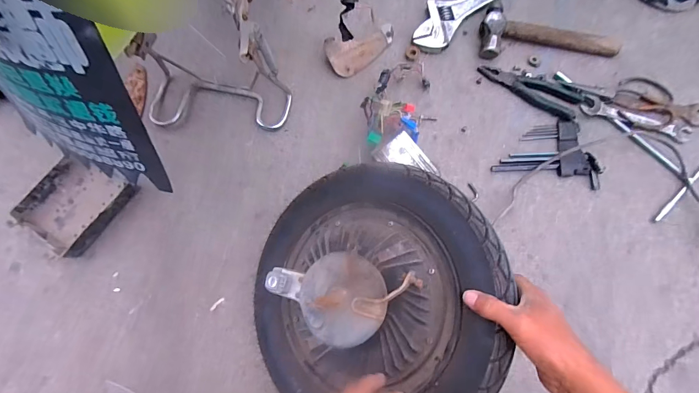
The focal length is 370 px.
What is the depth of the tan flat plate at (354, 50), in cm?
70.1
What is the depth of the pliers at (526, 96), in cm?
67.4
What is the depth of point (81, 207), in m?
0.607
